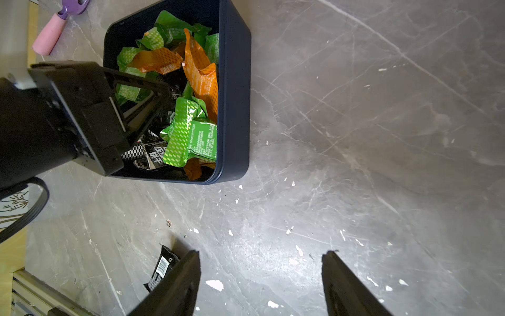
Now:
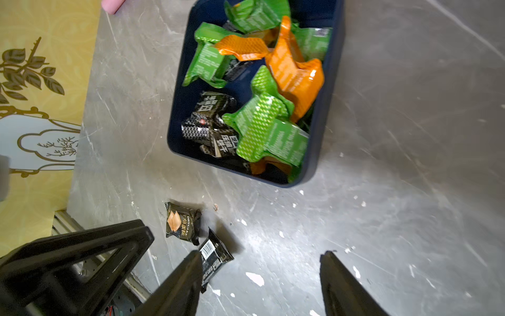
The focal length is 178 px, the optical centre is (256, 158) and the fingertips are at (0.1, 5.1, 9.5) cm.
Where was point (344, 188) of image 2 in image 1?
[275, 173]
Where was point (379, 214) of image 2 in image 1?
[307, 189]
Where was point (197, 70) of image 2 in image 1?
[123, 93]
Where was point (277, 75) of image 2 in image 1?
[192, 83]
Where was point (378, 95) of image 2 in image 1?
[286, 81]
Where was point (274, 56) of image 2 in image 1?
[187, 66]
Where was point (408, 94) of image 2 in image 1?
[308, 76]
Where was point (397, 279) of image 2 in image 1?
[333, 246]
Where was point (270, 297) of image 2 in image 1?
[231, 300]
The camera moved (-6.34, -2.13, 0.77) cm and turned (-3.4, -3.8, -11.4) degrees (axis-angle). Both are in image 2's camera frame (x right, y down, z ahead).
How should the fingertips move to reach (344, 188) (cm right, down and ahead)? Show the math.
Same point in image 1: (275, 173)
Lens distortion: small
Without the rotation = (275, 173) rotated by (3.4, 3.8, 11.4) degrees = (285, 167)
Disparity in x = 285 - 344 = -59 px
Pixels from centre = 285 - 256 = 29 px
Depth = (focal length × move right - pixels from centre × move ahead) / disparity = (178 × (-6.34) - 29 × 0.77) / (-59) = (-1128.52 - 22.33) / (-59) = -1150.85 / (-59) = 19.5 cm
Right of the camera ≈ 9.7 cm
Down from the camera ≈ 3.0 cm
Offset = (right, down, depth) - fingertips = (9.7, 3.0, 19.5) - (0.1, 5.1, 9.5) = (9.6, -2.1, 10.0) cm
Between the fingers? no
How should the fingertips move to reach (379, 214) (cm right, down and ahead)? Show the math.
Same point in image 1: (307, 189)
Lens distortion: small
Without the rotation = (307, 189) rotated by (3.4, 3.8, 11.4) degrees = (313, 189)
Disparity in x = 313 - 379 = -66 px
Pixels from centre = 313 - 256 = 57 px
Depth = (focal length × move right - pixels from centre × move ahead) / disparity = (178 × (-6.34) - 57 × 0.77) / (-66) = (-1128.52 - 43.89) / (-66) = -1172.41 / (-66) = 17.8 cm
Right of the camera ≈ 12.4 cm
Down from the camera ≈ 5.2 cm
Offset = (right, down, depth) - fingertips = (12.4, 5.2, 17.8) - (0.1, 5.1, 9.5) = (12.3, 0.1, 8.3) cm
Between the fingers? no
